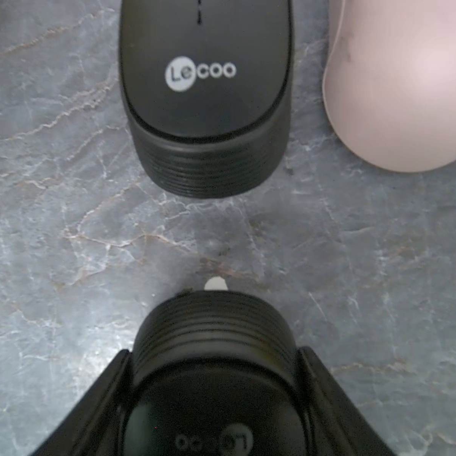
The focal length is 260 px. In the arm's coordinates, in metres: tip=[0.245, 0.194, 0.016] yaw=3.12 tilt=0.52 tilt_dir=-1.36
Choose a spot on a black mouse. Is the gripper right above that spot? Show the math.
Black mouse: pixel (206, 54)
Where the gripper would land: (211, 367)
Offset right in the picture ≈ 0.001 m
Offset up in the picture ≈ 0.094 m
Picture right, in the arm's axes = (cos(yaw), sin(yaw)) = (cos(3.12), sin(3.12)) = (-1.000, 0.022)
Picture up, in the arm's axes = (-sin(yaw), cos(yaw)) = (-0.022, -1.000)
Move = offset right * picture right + offset up * picture up = 0.001 * (-1.000, 0.022) + 0.094 * (-0.022, -1.000) = (-0.003, -0.094) m
Target = tip + move = (0.245, 0.194) + (-0.003, -0.094) = (0.242, 0.100) m
Length of the move = sqrt((-0.003)^2 + (-0.094)^2) = 0.094 m
Lined up (within 0.02 m)? 0.094 >= 0.02, so no
